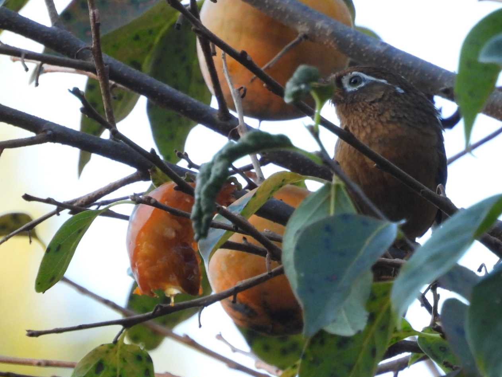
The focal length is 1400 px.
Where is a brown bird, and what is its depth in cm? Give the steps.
Pixel: (392, 140)
Edge pixels: (362, 66), (423, 233)
Size in the image = √((423 − 362)² + (233 − 66)²) = 178 px
Actual size ≈ 8.8 cm
Distance from the camera = focal length × actual size / size in the image = 1400 × 8.8 / 178 = 69.2 cm
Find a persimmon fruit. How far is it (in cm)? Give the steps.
Pixel: (268, 45)
Edge pixels: (205, 76), (348, 11)
Size in the image = √((348 − 205)² + (76 − 11)²) = 157 px
Actual size ≈ 7.7 cm
Distance from the camera = focal length × actual size / size in the image = 1400 × 7.7 / 157 = 68.7 cm
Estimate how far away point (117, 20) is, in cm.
72.1
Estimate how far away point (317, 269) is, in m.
0.407
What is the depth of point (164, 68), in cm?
75.7
